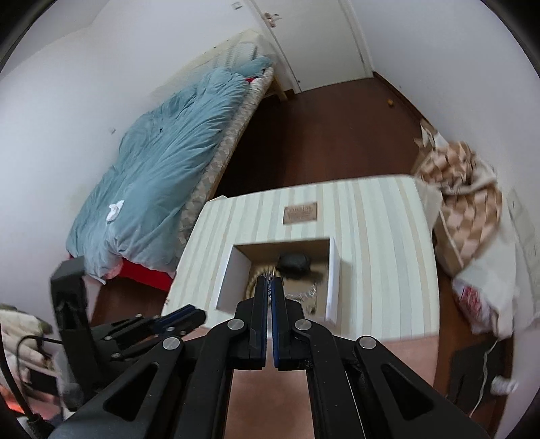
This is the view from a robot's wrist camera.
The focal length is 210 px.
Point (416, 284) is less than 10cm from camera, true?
No
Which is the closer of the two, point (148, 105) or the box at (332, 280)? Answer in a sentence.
Measured from the camera, the closer of point (148, 105) and the box at (332, 280) is the box at (332, 280).
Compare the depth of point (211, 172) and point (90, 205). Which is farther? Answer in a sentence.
For point (211, 172) versus point (90, 205), the deeper object is point (90, 205).
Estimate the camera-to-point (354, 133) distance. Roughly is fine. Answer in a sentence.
Relative to the camera, point (354, 133) sits at a depth of 120cm.
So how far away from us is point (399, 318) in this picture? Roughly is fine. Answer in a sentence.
Point (399, 318) has a depth from the camera of 24cm.
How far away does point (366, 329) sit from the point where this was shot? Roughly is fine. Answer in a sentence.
In this image, the depth of point (366, 329) is roughly 26cm.
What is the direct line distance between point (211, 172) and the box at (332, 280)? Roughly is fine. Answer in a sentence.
The 3D distance between point (211, 172) and the box at (332, 280) comes to 65cm.
